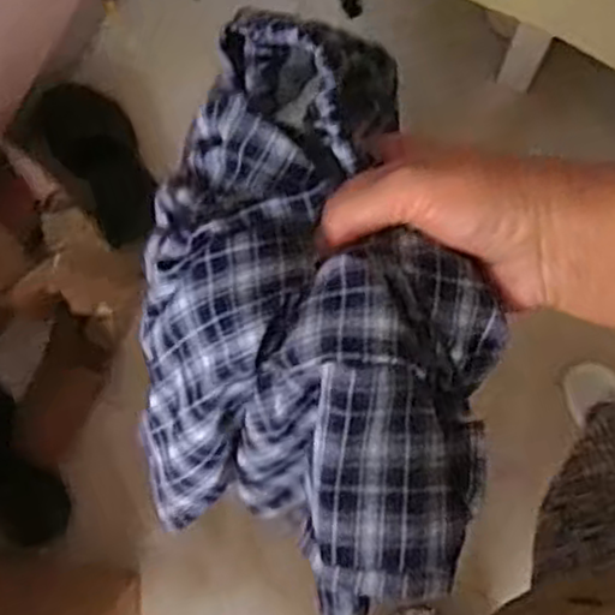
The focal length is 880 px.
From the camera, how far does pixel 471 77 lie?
1.48 m

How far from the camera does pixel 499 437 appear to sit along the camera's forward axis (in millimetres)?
1281

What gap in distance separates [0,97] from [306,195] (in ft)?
3.07

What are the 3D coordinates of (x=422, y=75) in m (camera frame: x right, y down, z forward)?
(0.198, -0.401, 1.495)

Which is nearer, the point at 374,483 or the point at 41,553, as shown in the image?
the point at 374,483

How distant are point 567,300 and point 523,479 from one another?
0.99 metres

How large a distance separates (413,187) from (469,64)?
1.22 m

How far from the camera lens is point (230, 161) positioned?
1.187 feet

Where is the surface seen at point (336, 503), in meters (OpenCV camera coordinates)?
(0.011, 0.072, 0.327)

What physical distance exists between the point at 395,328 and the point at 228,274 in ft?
0.22

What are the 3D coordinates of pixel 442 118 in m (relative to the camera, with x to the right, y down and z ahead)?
(0.238, -0.333, 1.528)

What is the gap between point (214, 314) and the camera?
336mm

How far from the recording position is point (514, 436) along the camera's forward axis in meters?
1.28

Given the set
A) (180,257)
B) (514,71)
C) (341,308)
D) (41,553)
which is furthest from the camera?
(514,71)

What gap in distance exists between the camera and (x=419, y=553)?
0.33 m

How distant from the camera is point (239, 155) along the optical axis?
35.8cm

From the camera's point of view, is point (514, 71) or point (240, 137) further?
point (514, 71)

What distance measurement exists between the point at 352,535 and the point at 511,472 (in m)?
1.00

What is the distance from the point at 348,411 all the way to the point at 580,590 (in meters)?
0.15

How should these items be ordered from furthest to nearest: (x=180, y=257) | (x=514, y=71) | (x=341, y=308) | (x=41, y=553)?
(x=514, y=71) > (x=41, y=553) > (x=180, y=257) > (x=341, y=308)

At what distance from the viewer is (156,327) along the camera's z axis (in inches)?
14.37

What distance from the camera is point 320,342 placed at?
0.32 metres

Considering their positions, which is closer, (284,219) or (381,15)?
(284,219)
